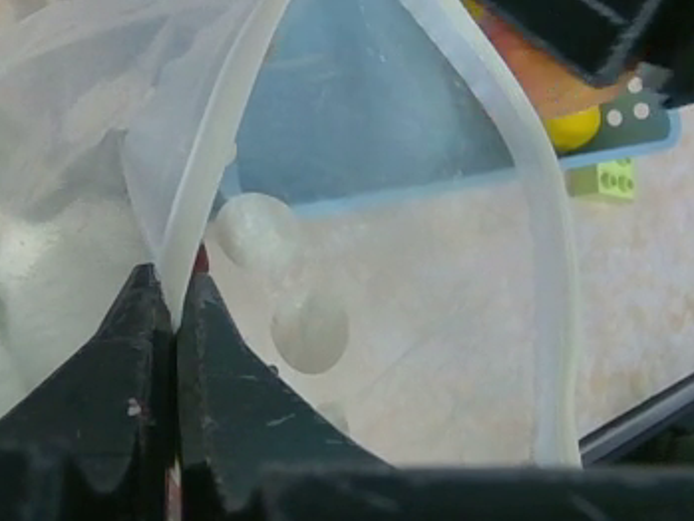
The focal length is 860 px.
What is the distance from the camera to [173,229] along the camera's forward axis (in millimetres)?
133

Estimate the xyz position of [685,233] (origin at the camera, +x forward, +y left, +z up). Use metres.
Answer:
(0.646, -0.226, 0.021)

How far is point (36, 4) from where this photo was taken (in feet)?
1.178

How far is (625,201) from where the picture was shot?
60.5 cm

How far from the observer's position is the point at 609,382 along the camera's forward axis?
0.578 m

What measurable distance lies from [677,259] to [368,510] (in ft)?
2.099

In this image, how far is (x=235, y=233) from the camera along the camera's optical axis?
0.284 metres

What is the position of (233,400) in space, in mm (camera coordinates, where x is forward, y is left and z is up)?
(90, 12, -14)

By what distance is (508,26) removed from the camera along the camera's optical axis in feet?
1.219

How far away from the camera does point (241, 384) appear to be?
9.5cm

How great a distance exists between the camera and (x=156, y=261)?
0.435ft

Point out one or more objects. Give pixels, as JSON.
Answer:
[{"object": "zipper", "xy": [235, 86]}]
